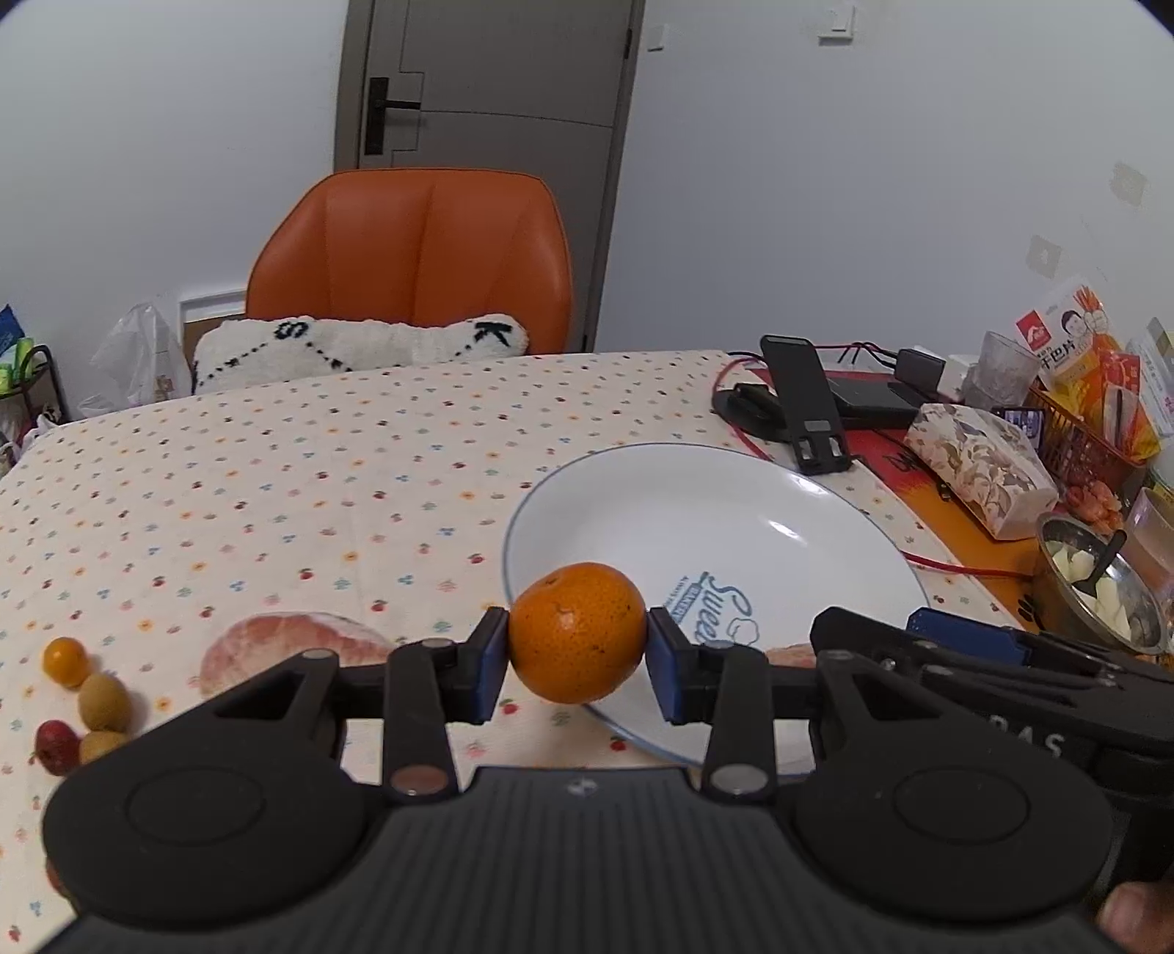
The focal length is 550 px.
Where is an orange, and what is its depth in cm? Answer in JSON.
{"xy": [577, 632], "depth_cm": 13.1}
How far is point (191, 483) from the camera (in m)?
0.286
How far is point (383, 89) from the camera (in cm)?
112.4
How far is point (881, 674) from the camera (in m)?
0.086
